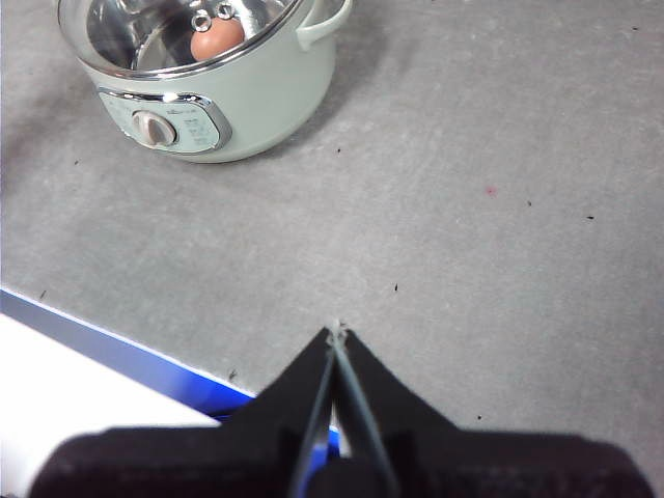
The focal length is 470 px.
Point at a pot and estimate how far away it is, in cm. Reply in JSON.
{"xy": [209, 99], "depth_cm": 39.8}
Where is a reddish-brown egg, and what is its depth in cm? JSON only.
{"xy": [216, 39], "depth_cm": 46.6}
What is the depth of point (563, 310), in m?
0.387
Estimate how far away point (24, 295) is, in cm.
46.0
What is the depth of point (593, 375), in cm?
36.4
